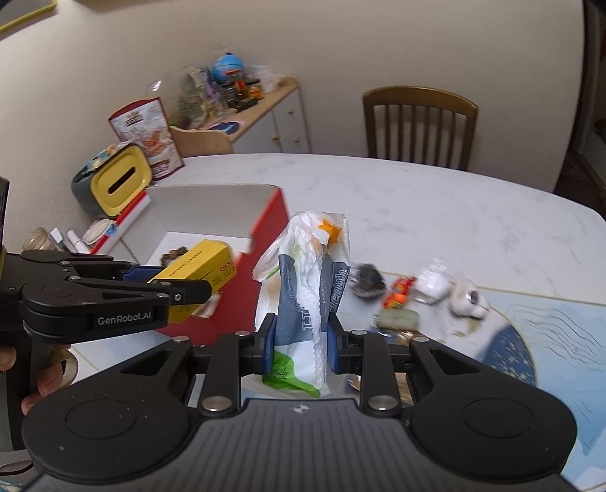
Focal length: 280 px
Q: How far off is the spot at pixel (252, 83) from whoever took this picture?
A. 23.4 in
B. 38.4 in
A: B
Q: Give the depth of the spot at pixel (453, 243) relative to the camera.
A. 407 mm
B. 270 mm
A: A
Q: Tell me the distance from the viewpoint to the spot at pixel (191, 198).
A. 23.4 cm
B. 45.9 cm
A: B
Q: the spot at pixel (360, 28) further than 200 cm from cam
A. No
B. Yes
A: A
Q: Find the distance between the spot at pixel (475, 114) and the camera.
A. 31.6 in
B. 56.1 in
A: A
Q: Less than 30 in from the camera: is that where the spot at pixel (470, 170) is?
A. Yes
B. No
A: B
